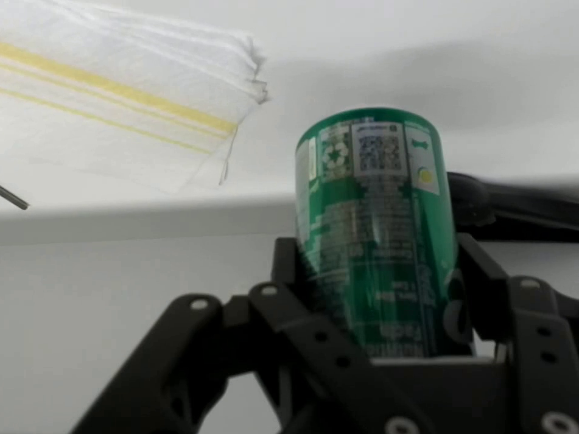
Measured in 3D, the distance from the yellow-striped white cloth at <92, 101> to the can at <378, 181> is 18 cm.
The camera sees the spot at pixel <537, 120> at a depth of 26 cm.
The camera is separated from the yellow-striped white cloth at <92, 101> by 25 cm.
